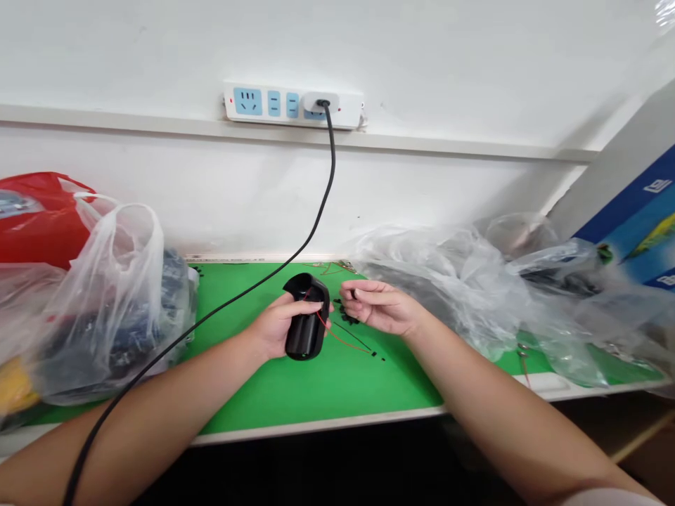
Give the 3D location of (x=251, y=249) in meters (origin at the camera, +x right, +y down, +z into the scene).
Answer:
(-0.200, -0.010, 0.496)

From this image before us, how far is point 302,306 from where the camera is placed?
282 mm

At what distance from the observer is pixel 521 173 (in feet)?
1.587

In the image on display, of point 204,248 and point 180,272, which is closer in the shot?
point 180,272

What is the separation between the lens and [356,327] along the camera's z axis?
0.379 metres

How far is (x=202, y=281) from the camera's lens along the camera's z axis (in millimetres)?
435

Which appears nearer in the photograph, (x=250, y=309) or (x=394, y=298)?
(x=394, y=298)

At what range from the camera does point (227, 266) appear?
49.2 centimetres

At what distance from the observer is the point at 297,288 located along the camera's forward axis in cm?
32.4

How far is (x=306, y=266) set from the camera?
0.531m

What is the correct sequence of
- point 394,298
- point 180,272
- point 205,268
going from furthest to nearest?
1. point 205,268
2. point 180,272
3. point 394,298

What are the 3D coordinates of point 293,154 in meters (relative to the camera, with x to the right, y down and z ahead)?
(-0.075, -0.218, 0.365)

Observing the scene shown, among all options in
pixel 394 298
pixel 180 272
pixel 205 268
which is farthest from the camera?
pixel 205 268

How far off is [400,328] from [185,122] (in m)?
0.487

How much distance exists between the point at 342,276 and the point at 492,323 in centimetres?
27.4

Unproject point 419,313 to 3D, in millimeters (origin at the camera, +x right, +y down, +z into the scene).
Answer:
(112, 111, 319)

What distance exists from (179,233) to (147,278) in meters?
0.285

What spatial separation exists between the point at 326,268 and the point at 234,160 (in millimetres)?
337

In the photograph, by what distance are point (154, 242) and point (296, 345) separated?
0.727 ft

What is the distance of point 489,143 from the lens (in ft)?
1.369

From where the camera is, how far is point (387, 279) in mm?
499

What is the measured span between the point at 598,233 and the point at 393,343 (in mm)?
473
